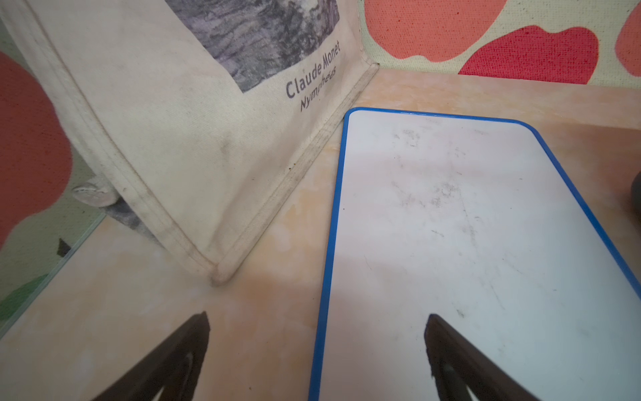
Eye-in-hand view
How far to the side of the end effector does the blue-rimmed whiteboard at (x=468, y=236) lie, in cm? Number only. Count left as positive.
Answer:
-11.8
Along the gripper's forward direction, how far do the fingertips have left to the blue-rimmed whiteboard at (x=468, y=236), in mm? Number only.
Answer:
81
